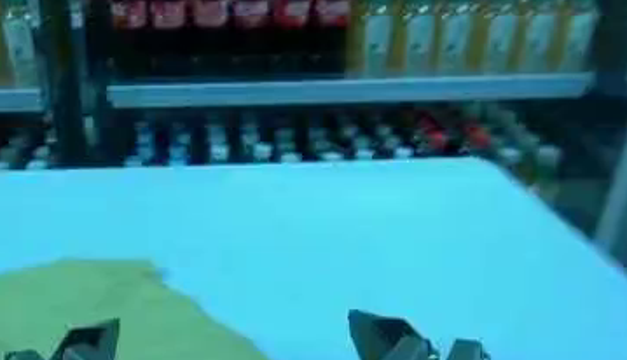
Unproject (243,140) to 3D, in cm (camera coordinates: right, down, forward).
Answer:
(-14.3, -7.8, 116.1)

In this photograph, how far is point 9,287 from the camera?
35.8 centimetres

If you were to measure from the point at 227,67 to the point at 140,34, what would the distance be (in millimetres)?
166

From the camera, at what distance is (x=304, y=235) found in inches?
17.82

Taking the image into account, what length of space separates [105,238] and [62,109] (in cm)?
57.0

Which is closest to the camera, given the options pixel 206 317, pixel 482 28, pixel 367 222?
pixel 206 317

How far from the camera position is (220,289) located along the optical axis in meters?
0.379

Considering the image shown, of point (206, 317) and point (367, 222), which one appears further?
point (367, 222)

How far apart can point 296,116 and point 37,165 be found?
57.6cm

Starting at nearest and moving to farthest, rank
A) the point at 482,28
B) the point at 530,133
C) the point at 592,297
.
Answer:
the point at 592,297, the point at 482,28, the point at 530,133

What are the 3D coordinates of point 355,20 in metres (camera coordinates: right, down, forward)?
(0.070, -0.283, 1.070)

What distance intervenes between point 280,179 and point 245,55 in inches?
22.46

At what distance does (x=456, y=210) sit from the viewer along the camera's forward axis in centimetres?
51.2

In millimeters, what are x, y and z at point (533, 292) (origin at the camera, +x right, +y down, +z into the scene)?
(145, 76, 409)

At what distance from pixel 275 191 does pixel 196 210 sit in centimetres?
7.6

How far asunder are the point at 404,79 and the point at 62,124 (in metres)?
0.610

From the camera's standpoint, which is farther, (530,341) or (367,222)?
(367,222)

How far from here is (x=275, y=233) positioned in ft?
1.482

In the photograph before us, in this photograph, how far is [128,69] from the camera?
1.017 meters

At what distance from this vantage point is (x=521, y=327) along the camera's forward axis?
374 millimetres

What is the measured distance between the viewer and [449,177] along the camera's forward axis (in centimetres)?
57.2

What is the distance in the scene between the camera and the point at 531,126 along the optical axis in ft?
4.477

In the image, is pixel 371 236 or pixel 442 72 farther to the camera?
pixel 442 72
